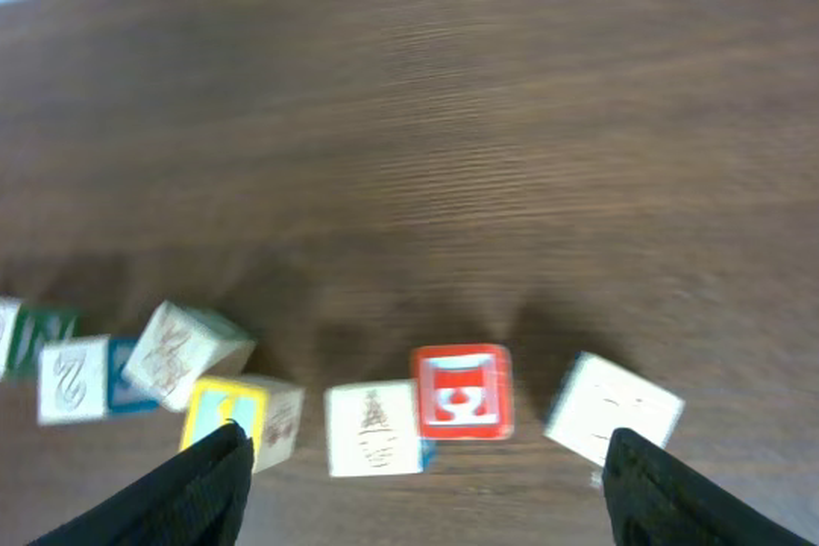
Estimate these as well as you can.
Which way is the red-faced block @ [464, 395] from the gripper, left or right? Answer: From what I can see, right.
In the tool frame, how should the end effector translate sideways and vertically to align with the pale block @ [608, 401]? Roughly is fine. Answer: The gripper should go 0.06 m right and 0.03 m down.
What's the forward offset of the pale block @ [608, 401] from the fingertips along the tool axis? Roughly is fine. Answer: 0.05 m in the pointing direction.
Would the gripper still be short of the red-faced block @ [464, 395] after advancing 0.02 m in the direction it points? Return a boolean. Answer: True
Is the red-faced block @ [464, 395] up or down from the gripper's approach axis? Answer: It's down in the gripper's frame.
